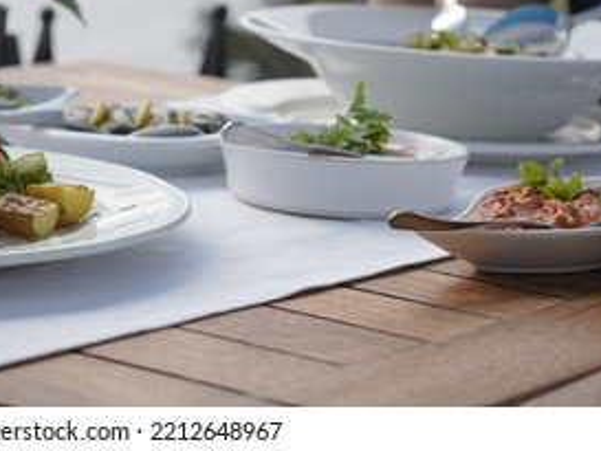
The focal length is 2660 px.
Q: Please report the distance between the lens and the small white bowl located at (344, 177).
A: ~1.54 metres
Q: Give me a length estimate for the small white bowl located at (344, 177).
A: ~0.13 metres
